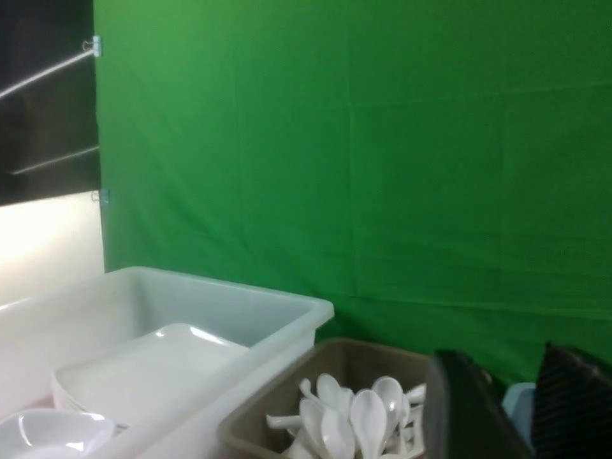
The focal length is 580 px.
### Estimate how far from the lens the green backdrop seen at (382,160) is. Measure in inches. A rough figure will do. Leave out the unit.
30

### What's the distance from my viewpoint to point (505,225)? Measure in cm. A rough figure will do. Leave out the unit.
71

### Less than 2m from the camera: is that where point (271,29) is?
yes

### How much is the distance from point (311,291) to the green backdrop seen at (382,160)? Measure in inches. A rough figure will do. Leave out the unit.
9

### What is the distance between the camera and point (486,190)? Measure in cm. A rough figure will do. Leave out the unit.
71

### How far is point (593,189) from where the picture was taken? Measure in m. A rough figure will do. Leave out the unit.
0.66

